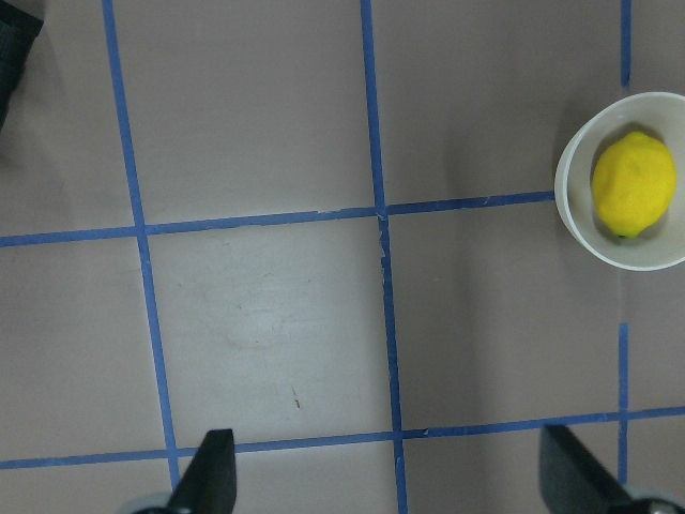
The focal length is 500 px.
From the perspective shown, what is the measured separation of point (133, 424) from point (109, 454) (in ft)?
0.143

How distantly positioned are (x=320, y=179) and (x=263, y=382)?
0.217 meters

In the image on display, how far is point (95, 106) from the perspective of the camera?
0.472m

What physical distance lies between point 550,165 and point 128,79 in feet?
1.356

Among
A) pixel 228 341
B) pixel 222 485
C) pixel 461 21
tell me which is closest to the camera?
pixel 222 485

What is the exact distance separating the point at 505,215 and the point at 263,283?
250 millimetres

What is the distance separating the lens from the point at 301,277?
499mm

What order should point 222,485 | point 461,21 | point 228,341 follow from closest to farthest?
point 222,485, point 461,21, point 228,341

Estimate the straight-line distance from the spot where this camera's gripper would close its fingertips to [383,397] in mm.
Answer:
371

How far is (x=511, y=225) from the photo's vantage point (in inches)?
19.43

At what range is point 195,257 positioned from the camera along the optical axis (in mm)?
495

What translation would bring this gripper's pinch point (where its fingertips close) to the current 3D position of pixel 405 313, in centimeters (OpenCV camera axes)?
(4.8, -0.2, 34.5)

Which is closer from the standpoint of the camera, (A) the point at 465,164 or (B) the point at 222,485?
(B) the point at 222,485

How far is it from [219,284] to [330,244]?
118mm

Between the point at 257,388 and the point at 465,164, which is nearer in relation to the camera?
the point at 465,164

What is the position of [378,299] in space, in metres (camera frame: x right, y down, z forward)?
(0.033, 0.041, 0.503)

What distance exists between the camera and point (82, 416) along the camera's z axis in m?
0.519

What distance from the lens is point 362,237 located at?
493 mm

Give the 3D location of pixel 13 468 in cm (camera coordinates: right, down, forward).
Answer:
(-35.5, 22.4, 52.7)

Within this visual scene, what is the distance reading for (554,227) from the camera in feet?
1.625

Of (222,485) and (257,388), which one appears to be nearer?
(222,485)

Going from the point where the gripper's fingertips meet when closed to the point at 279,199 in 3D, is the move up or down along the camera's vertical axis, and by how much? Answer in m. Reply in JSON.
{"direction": "up", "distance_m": 0.116}

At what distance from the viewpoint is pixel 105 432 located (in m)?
0.523

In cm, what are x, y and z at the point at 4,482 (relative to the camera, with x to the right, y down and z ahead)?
(-36.6, 24.0, 53.0)

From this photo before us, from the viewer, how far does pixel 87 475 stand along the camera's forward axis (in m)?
0.530

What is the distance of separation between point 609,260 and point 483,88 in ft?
0.641

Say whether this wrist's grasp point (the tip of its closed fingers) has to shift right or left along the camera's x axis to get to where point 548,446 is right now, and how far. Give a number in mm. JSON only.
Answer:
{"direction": "right", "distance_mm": 44}
